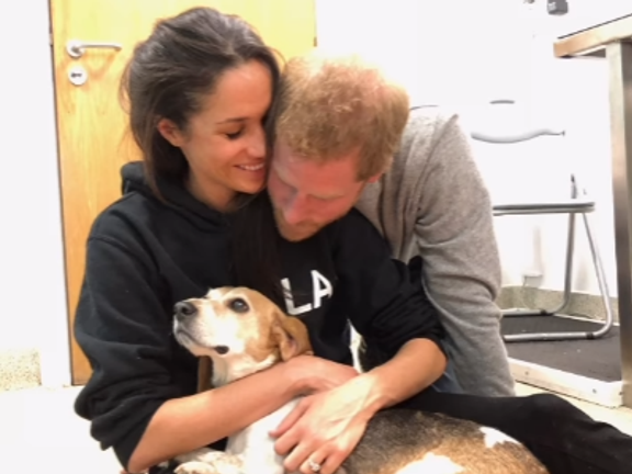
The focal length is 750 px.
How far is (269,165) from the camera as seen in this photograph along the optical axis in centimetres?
113

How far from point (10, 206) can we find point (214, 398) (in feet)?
5.92

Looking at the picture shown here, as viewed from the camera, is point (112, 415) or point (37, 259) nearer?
point (112, 415)

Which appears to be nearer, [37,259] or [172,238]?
[172,238]

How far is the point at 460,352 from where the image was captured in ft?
4.38

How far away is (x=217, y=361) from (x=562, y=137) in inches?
91.5

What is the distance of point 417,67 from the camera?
9.73 ft

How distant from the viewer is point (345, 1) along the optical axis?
3.12m

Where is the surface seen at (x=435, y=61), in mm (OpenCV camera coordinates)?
(483, -710, 3048)

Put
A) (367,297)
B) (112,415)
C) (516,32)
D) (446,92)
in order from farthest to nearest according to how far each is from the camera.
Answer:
(446,92) → (516,32) → (367,297) → (112,415)

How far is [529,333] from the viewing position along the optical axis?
3.00 m

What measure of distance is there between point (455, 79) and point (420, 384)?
2.09 m

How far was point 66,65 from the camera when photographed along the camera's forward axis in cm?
268

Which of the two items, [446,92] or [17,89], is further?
[446,92]

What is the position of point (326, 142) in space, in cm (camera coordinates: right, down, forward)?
(1, -13, 101)

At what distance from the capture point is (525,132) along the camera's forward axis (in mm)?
3080

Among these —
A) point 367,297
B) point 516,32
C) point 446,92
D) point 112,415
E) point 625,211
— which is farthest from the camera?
point 446,92

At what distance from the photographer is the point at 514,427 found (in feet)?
3.95

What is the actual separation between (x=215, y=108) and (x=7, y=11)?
1.92 metres

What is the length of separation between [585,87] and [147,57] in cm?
229

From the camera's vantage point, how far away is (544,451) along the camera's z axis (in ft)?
3.81

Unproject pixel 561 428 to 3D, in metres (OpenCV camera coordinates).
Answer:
(0.37, 0.29, 1.14)

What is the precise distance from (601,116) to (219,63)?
226 cm
